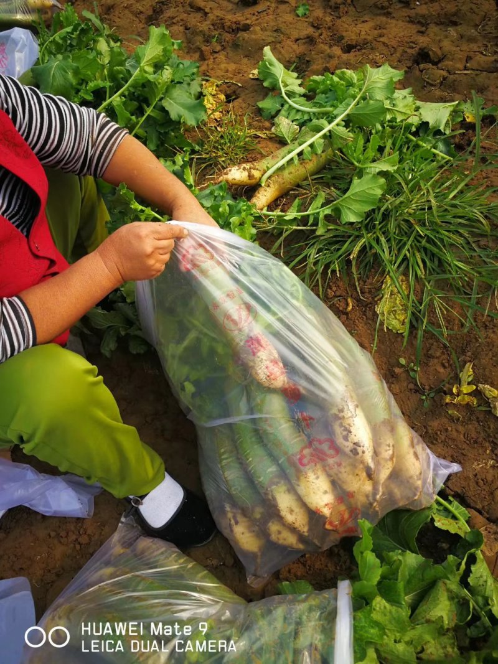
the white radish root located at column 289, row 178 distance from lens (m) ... 1.799
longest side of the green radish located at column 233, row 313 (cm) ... 27.1
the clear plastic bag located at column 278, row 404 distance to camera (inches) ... 52.8
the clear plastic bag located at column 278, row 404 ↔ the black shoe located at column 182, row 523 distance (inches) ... 11.0
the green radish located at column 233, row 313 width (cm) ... 6.2
